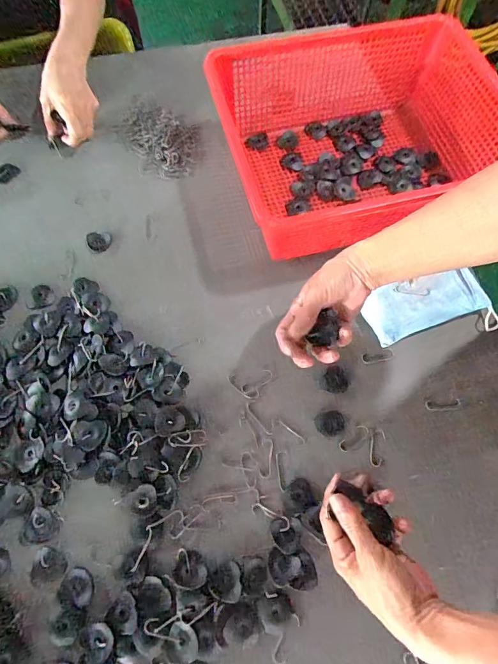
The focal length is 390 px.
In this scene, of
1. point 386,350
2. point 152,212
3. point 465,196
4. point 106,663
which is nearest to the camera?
point 465,196

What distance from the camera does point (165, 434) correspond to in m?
0.46

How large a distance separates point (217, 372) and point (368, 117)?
52.5cm

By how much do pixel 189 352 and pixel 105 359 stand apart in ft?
0.34

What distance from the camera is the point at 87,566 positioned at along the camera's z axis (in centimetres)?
41.3

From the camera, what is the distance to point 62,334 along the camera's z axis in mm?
506

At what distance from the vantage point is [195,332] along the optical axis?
0.51m

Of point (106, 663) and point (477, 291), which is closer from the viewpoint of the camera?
point (106, 663)

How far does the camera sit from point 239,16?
1.95m

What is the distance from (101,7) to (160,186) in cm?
50.9

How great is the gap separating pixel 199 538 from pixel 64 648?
16.2cm

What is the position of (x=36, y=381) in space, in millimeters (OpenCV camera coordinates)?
(-261, 61, 478)

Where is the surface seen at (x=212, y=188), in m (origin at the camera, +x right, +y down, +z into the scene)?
(-0.056, -0.224, 0.605)

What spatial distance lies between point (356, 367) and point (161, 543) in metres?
0.31

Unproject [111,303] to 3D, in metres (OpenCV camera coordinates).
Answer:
(-0.186, -0.038, 0.524)

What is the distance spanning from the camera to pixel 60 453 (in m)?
0.44

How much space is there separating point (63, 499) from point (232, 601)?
0.21 m

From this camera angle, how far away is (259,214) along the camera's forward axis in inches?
17.17

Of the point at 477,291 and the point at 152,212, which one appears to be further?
the point at 152,212

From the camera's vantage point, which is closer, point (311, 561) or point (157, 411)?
point (311, 561)

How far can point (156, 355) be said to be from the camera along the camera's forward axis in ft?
1.62

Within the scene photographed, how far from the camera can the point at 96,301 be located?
522 mm

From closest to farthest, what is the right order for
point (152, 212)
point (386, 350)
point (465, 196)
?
point (465, 196) → point (386, 350) → point (152, 212)
